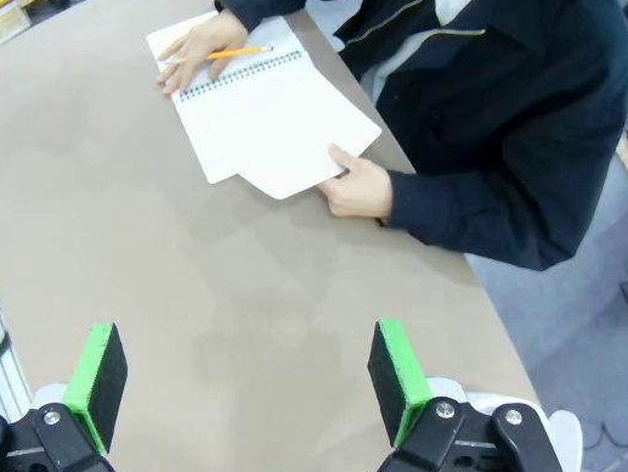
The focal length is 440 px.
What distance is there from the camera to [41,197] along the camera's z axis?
526 mm

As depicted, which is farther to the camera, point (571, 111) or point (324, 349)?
point (324, 349)

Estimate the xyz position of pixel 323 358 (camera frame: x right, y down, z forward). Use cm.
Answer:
(1.3, 14.6, 51.8)

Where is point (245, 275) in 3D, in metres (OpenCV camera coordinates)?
(-0.082, 0.048, 0.533)

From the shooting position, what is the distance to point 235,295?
52.5 cm

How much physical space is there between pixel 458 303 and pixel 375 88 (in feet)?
1.144

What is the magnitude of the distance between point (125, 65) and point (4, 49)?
0.835 ft

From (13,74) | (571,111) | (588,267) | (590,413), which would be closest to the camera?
(571,111)

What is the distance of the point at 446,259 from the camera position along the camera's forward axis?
565 millimetres

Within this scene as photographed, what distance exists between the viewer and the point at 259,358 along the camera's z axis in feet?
1.672

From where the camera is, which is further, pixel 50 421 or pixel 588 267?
pixel 588 267

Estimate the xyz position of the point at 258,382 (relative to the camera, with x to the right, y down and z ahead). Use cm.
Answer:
(-6.5, 17.4, 50.2)

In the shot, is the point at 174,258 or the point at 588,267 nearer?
the point at 174,258

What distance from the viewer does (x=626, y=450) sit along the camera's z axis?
54.88 inches

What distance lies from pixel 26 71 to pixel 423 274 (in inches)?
26.74

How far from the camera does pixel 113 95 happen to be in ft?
1.884

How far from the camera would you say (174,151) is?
22.14 inches

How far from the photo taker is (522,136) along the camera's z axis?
461 mm

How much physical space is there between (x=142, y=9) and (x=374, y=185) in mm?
477

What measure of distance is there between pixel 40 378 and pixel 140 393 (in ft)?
0.456

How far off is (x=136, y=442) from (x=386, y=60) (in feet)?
2.062

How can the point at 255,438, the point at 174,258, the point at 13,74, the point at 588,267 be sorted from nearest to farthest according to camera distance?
the point at 255,438 < the point at 174,258 < the point at 13,74 < the point at 588,267

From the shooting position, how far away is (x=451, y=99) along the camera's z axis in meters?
0.527
